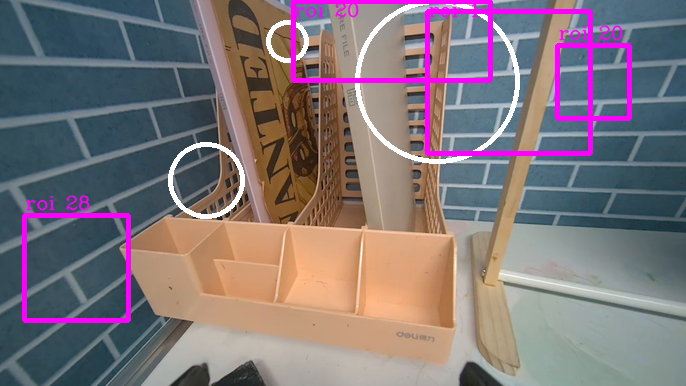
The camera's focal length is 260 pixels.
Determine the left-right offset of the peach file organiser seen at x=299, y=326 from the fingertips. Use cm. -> Left: 3.1 cm
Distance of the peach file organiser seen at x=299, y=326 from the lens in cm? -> 24.8 cm
